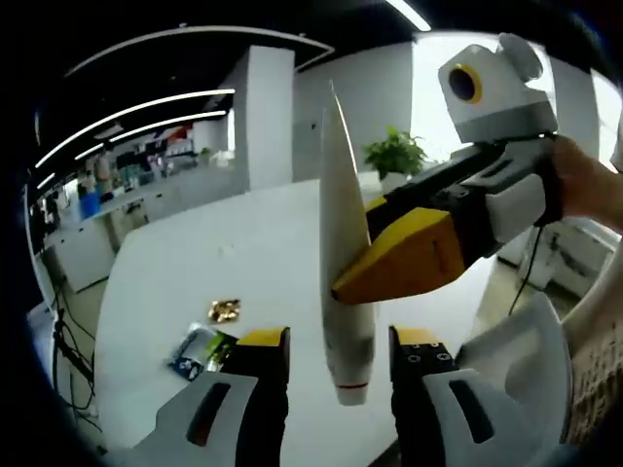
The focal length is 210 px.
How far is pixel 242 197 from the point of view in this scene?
104.0 centimetres

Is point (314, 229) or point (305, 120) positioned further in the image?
point (305, 120)

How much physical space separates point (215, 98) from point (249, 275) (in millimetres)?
5126

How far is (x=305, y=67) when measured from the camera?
256.8 cm

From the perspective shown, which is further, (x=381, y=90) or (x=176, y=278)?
(x=381, y=90)

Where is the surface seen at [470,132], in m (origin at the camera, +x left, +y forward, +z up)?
(-0.097, 0.105, 0.074)

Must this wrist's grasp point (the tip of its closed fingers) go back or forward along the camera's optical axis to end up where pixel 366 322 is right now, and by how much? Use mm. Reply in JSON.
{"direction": "back", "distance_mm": 38}

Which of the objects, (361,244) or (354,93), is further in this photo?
(354,93)

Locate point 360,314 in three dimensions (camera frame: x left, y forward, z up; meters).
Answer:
(-0.013, 0.084, -0.032)

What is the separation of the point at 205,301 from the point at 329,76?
131.18 inches

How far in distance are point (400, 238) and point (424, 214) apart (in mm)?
15

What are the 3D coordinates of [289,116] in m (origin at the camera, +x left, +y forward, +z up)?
(0.599, 2.540, 1.763)

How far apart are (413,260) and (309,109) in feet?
11.59

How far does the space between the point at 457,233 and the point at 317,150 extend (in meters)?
3.32

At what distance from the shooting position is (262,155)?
2541 mm

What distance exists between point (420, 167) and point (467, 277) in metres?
0.71

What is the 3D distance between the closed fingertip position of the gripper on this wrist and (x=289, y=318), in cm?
24.6

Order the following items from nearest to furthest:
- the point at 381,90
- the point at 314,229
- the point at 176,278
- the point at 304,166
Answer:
1. the point at 176,278
2. the point at 314,229
3. the point at 381,90
4. the point at 304,166

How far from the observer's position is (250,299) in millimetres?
379

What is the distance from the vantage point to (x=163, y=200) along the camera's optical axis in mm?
1639

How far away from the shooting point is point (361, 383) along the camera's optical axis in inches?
3.81

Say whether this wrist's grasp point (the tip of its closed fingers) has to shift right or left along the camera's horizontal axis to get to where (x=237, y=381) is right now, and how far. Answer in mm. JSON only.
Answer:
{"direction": "left", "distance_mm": 32}

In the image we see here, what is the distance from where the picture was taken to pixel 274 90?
2173 millimetres

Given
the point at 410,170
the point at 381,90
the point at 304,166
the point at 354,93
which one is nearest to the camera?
the point at 410,170

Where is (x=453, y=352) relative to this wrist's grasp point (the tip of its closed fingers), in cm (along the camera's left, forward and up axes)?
(-20.2, 13.3, -13.5)

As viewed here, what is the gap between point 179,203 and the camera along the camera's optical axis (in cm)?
183.4

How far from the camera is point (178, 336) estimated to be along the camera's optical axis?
0.886ft
